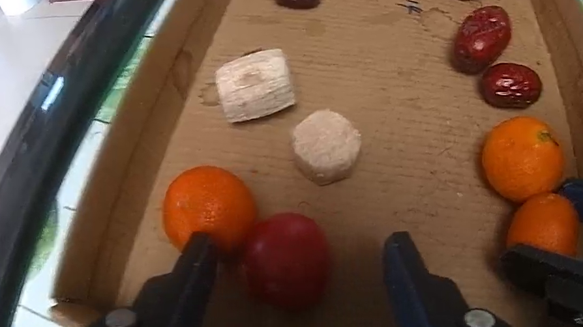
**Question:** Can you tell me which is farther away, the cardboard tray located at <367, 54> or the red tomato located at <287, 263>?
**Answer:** cardboard tray

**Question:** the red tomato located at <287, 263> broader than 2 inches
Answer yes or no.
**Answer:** No.

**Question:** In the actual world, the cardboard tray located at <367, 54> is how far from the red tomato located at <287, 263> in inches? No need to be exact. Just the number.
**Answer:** 5

